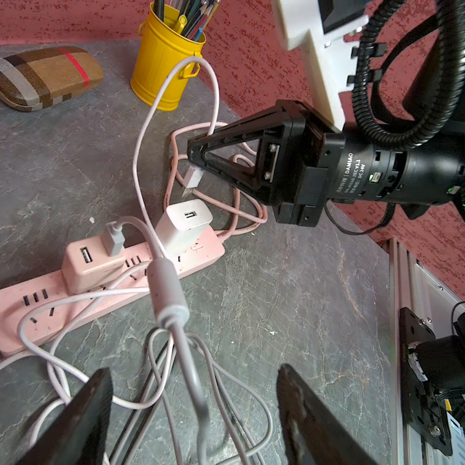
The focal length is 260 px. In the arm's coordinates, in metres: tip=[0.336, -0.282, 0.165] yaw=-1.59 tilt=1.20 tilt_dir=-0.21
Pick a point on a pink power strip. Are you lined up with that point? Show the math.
Pink power strip: pixel (14, 301)
Spot straight below the gripper: (109, 421)
Gap right in the picture ≈ -0.088 m
Gap up in the picture ≈ 0.063 m
Picture right, in the arm's axes = (cos(yaw), sin(yaw)) = (cos(-1.59), sin(-1.59)) = (-0.019, -1.000)
Picture up, in the arm's axes = (-sin(yaw), cos(yaw)) = (1.000, -0.019)
Move = gap right * picture right + gap up * picture up = -0.088 * (-0.019, -1.000) + 0.063 * (1.000, -0.019) = (0.065, 0.087) m
Goal = tip + move = (0.336, -0.282) + (0.065, 0.087) = (0.401, -0.195) m
Length of the move = sqrt(0.065^2 + 0.087^2) = 0.109 m
Lined up (within 0.02 m)? 0.109 >= 0.02, so no
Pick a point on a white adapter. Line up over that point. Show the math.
White adapter: pixel (187, 217)
Spot straight below the gripper: (109, 421)
Gap right in the picture ≈ 0.024 m
Gap up in the picture ≈ 0.135 m
Picture right, in the arm's axes = (cos(yaw), sin(yaw)) = (cos(-1.59), sin(-1.59)) = (-0.019, -1.000)
Picture up, in the arm's axes = (-sin(yaw), cos(yaw)) = (1.000, -0.019)
Move = gap right * picture right + gap up * picture up = 0.024 * (-0.019, -1.000) + 0.135 * (1.000, -0.019) = (0.135, -0.027) m
Goal = tip + move = (0.336, -0.282) + (0.135, -0.027) = (0.471, -0.309) m
Length of the move = sqrt(0.135^2 + (-0.027)^2) = 0.138 m
Lined up already (within 0.02 m)? 0.138 >= 0.02, so no
